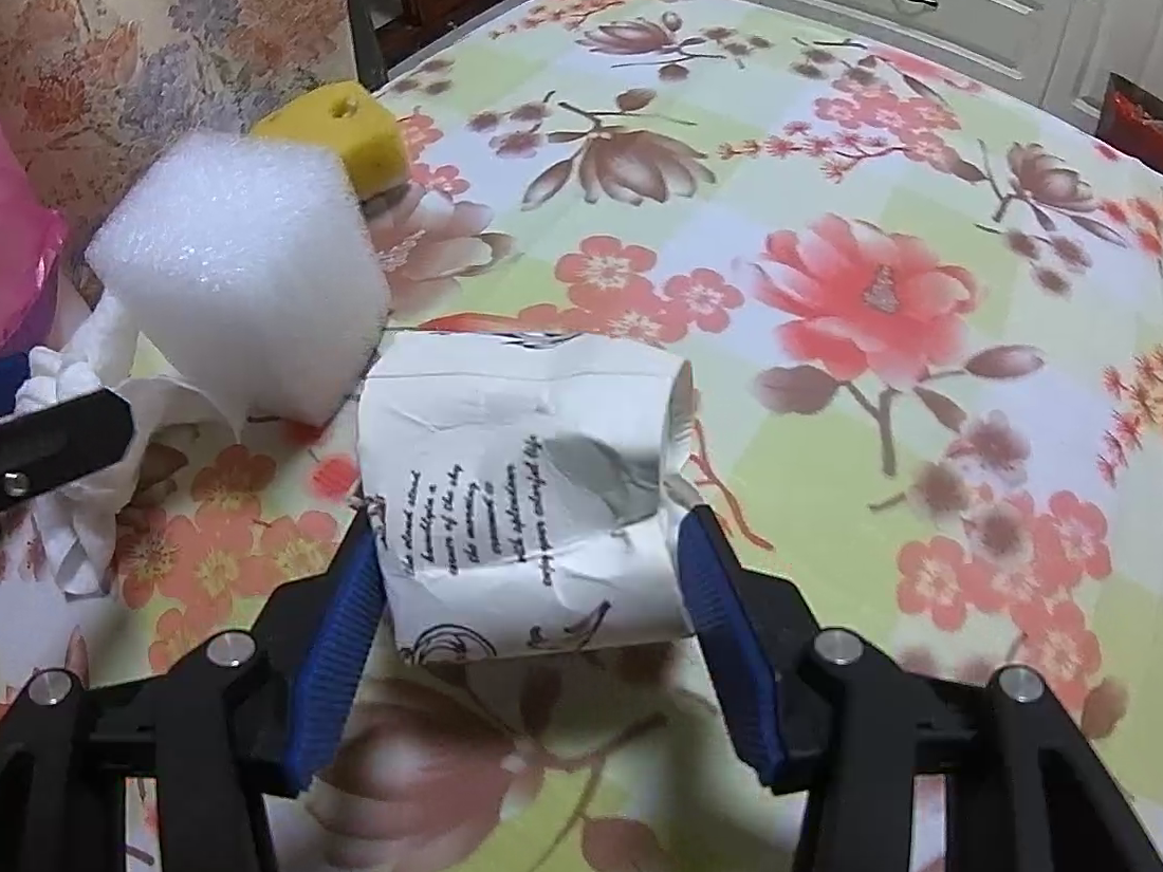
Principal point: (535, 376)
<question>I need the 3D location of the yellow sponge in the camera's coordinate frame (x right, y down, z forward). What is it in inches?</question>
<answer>[-3.0, -3.7, 9.1]</answer>
